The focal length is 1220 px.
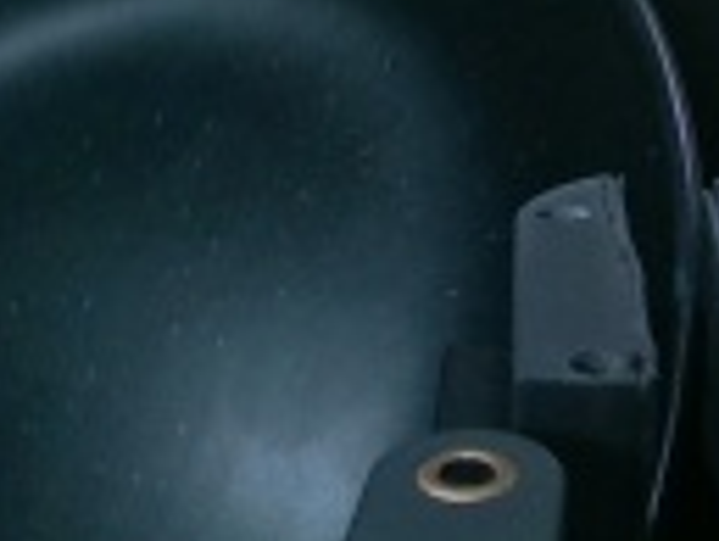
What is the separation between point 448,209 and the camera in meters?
0.159

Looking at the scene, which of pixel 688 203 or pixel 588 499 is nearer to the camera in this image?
pixel 588 499

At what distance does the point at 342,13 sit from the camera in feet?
0.600

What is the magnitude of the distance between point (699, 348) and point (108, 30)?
144 millimetres

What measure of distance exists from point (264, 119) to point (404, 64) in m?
0.025

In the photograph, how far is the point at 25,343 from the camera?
0.188 metres

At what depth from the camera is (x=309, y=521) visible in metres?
0.139

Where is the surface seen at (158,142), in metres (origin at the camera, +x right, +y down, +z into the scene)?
(-0.030, -0.020, 0.194)

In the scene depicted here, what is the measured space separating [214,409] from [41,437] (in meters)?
0.028

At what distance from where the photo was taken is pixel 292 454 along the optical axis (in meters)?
0.150

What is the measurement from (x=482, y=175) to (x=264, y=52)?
0.050 metres

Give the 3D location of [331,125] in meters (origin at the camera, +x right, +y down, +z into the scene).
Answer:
(-0.003, -0.021, 0.177)

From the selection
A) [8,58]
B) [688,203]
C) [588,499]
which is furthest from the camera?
[8,58]

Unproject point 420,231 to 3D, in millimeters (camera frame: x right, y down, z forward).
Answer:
(9, -5, 161)

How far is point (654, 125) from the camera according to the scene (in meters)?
0.114

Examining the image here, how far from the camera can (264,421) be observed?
0.517 ft

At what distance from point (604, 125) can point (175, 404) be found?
0.237 ft

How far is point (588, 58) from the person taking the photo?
0.136 m

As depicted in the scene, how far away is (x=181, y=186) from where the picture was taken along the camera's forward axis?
18.8 centimetres

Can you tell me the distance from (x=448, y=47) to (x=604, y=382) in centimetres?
10.0

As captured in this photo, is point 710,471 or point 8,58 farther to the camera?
point 8,58

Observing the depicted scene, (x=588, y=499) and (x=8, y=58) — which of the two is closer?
(x=588, y=499)

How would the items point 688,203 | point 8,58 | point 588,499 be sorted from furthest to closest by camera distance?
1. point 8,58
2. point 688,203
3. point 588,499
